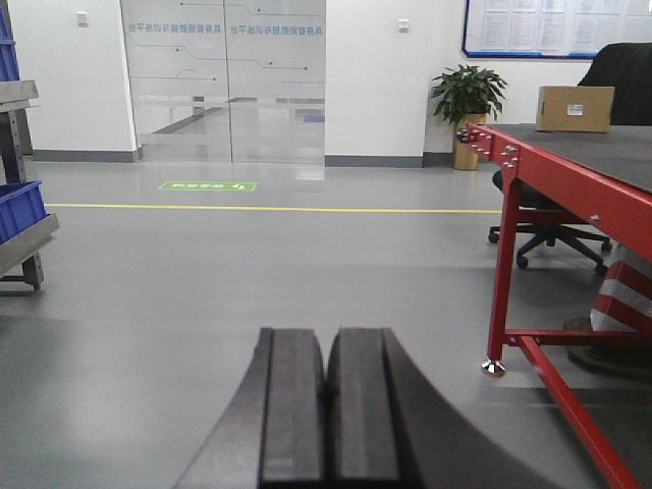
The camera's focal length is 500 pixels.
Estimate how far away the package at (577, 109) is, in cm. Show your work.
Physical span ≈ 24.0 cm
Opposite edges: (538, 108), (610, 110)
Span in pixels = √((610 − 538)² + (110 − 108)²) = 72 px
Distance from the camera = focal length × physical span ÷ span in pixels = 500 × 24.0 ÷ 72 = 166.7 cm
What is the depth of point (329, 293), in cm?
223.3
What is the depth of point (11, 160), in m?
2.05
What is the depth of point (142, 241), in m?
2.81
